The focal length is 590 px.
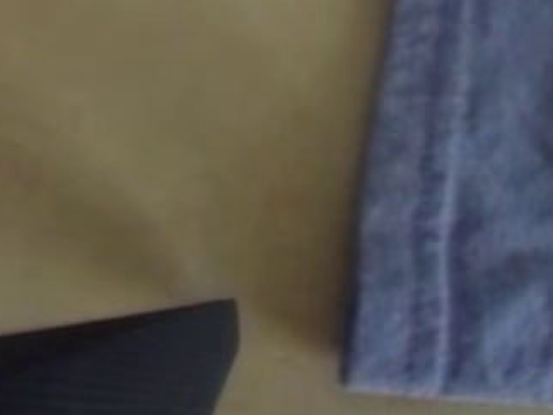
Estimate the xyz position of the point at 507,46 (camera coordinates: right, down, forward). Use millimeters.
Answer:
(63, -45, 150)

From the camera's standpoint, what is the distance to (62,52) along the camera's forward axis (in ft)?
0.46

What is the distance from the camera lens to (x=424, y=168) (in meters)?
0.14

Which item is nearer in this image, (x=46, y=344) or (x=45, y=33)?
(x=46, y=344)

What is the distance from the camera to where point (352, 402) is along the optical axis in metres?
0.13

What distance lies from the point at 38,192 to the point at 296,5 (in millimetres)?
81

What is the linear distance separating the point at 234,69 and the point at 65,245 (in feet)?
0.19

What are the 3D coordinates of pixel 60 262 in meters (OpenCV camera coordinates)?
(-0.050, 0.013, 0.129)

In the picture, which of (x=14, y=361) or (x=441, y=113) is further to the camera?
(x=441, y=113)

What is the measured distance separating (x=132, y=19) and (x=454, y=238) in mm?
98

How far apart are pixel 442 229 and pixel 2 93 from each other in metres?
0.11

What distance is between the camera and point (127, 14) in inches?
5.68

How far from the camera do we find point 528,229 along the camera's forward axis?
0.451 feet

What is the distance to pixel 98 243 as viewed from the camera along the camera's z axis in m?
0.13

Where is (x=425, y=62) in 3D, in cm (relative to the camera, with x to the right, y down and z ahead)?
(3.8, -3.8, 14.5)

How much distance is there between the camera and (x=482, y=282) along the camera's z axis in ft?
0.43

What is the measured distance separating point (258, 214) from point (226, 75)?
35 mm

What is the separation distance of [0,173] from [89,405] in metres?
0.08

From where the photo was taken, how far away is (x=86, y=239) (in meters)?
0.13

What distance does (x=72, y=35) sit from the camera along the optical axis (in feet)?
0.46

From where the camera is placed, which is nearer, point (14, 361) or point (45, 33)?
point (14, 361)
